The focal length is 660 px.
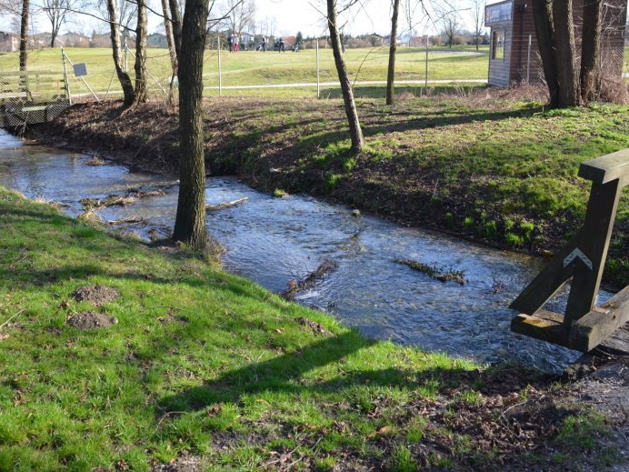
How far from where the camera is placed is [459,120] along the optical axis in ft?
59.6

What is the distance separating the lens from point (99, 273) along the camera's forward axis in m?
7.42

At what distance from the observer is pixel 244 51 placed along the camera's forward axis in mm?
72160

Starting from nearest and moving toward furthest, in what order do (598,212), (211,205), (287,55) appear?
1. (598,212)
2. (211,205)
3. (287,55)

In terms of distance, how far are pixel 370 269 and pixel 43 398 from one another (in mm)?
6140

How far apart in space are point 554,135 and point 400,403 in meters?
11.6

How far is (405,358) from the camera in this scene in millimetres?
6658

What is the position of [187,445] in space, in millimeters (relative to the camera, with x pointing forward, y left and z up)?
(4547, 878, -1448)

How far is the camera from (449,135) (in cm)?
1640

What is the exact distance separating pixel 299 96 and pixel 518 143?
14.6m

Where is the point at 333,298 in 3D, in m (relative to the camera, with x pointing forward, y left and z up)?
(8.94, -0.25, -0.85)

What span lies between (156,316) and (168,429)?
197 cm

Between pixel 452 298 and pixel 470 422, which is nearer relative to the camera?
pixel 470 422

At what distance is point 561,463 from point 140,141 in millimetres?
19774

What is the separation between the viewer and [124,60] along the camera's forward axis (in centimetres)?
2968

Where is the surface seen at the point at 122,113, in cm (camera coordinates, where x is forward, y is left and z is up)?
(2596, 763, 487)

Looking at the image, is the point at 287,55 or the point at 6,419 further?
the point at 287,55

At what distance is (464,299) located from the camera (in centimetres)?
898

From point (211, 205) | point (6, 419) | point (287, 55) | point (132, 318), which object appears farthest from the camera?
point (287, 55)

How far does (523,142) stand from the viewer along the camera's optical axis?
15.0 meters

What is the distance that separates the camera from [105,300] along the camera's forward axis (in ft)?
21.8

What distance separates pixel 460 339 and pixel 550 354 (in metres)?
0.97

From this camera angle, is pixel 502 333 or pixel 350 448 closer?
pixel 350 448
